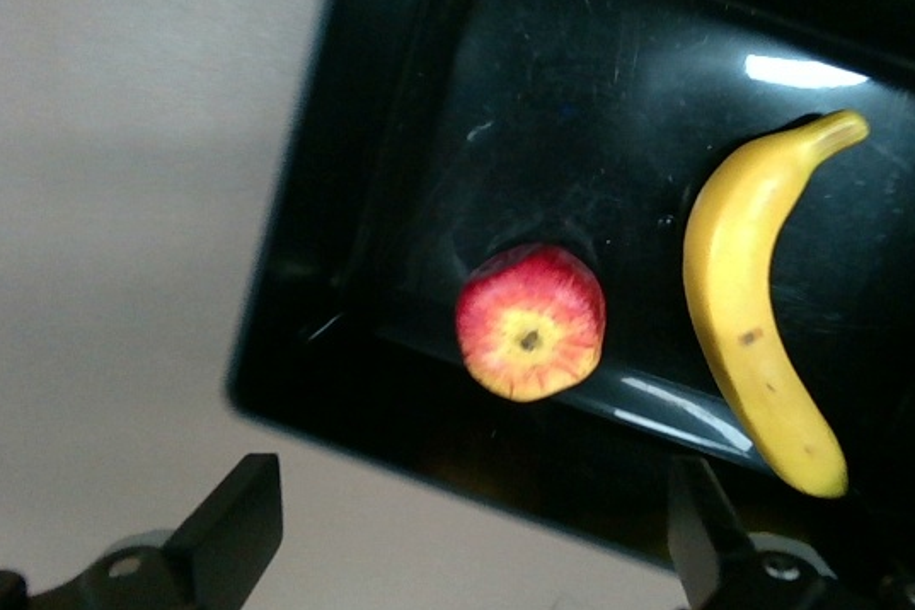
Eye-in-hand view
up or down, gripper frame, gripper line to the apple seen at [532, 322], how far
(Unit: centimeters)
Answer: 1.7 up
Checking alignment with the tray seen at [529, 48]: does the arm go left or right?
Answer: right
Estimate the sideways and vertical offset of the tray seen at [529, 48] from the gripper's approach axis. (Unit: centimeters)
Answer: 1.6 right; 14.3 up
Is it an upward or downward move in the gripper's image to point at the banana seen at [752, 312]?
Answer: up
